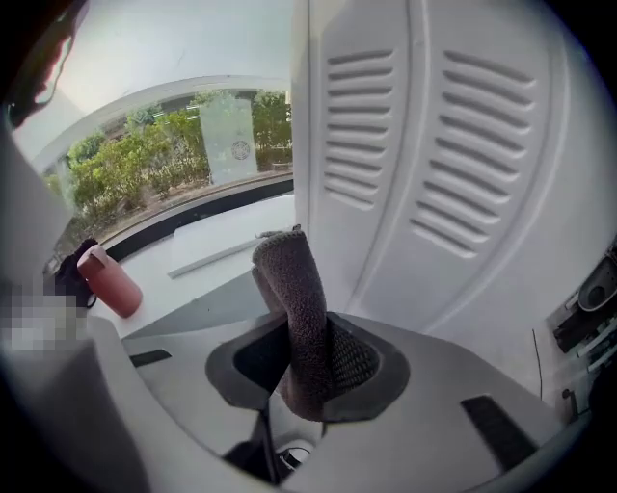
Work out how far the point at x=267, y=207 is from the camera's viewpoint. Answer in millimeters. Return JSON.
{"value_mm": 444}

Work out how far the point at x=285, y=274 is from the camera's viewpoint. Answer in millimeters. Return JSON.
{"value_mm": 91}

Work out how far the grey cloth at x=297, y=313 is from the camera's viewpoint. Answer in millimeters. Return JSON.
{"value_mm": 86}

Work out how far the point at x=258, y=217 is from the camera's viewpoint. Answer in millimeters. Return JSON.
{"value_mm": 396}

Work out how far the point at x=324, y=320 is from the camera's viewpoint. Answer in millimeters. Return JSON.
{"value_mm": 89}

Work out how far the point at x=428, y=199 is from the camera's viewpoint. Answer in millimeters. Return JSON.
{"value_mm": 74}

